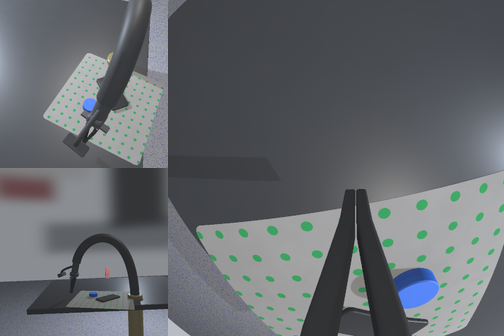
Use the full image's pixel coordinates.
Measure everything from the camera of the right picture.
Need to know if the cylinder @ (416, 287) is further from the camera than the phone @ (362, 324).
no

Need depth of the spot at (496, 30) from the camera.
9.6 cm from the camera.

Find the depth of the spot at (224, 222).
Estimated at 16.2 cm.

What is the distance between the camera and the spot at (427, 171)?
I'd estimate 13.9 cm.

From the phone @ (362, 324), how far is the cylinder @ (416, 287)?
The distance is about 11.1 cm.

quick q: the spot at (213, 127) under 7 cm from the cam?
no

